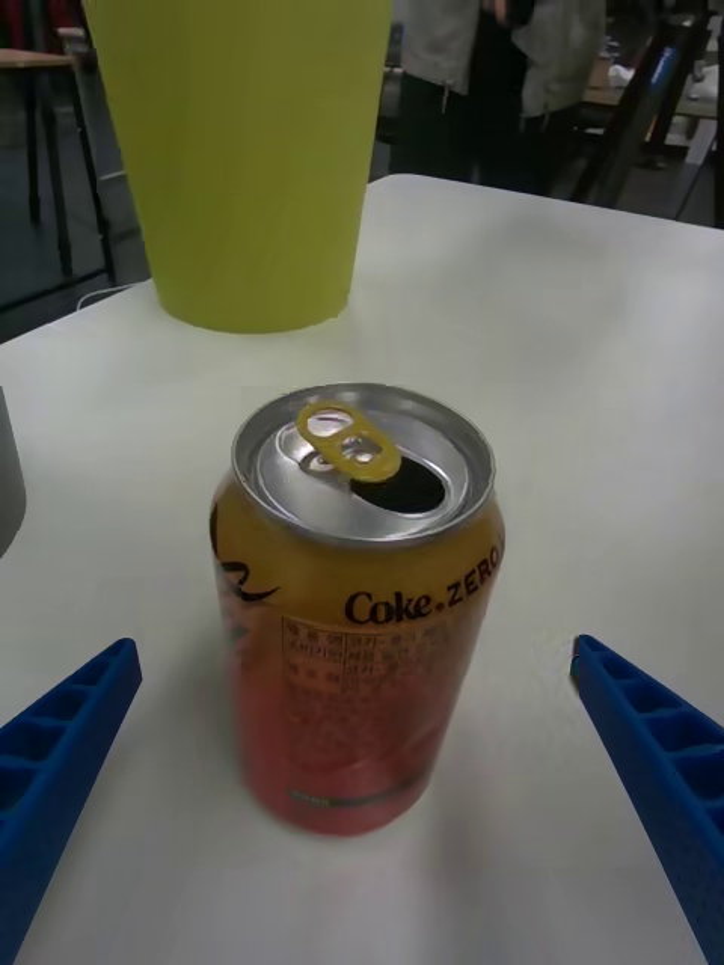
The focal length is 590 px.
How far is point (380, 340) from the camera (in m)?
0.443
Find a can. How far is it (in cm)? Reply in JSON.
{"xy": [355, 570], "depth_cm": 10.7}
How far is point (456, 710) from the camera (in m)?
0.213
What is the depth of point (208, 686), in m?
0.215
